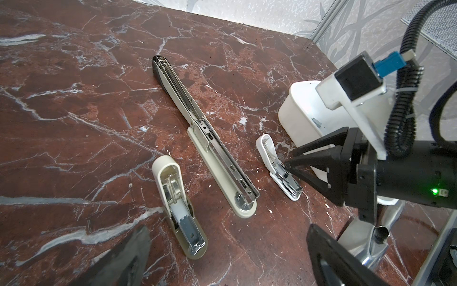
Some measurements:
Is it wrong to say the shiny metal trowel seen at (x=365, y=237) isn't to the right of the long beige stapler seen at (x=210, y=145)?
A: yes B: no
A
In the camera image, which way should you move to go from the long beige stapler seen at (x=210, y=145) toward the shiny metal trowel seen at (x=365, y=237), left or right?
A: left B: right
B
